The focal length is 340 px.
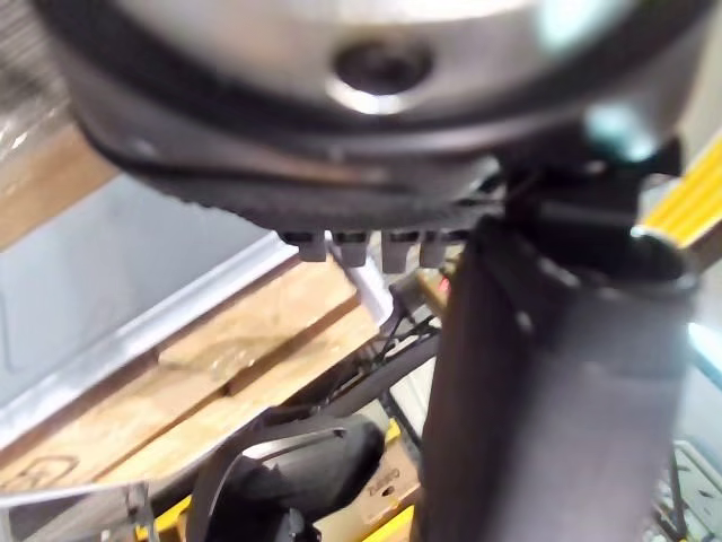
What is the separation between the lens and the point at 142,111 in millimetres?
45

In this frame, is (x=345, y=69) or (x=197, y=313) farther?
(x=197, y=313)

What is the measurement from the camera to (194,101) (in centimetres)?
4.4

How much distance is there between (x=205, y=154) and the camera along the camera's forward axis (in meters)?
0.05

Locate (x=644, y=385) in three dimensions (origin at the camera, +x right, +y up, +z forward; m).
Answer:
(0.032, -0.012, 0.040)

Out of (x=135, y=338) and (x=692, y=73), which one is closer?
(x=692, y=73)

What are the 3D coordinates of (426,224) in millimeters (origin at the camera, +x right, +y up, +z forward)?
(11, 14, 74)

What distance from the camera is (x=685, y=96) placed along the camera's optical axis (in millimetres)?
46

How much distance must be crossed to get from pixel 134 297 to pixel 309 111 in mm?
366

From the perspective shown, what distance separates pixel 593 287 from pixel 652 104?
0.03m

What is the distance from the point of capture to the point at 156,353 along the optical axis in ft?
1.13

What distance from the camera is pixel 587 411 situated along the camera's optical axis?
0.138 feet

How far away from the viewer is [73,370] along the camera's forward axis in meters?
0.33

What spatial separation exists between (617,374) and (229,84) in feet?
0.20

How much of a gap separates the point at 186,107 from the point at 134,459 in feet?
1.89

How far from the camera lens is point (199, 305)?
1.081 ft

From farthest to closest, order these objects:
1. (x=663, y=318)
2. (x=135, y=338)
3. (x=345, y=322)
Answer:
(x=345, y=322) → (x=135, y=338) → (x=663, y=318)

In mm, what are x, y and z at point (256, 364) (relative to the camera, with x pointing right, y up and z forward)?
(-158, -100, 448)

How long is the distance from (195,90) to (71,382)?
413mm

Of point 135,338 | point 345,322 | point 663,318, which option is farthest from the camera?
point 345,322

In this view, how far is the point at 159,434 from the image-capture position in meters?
0.45
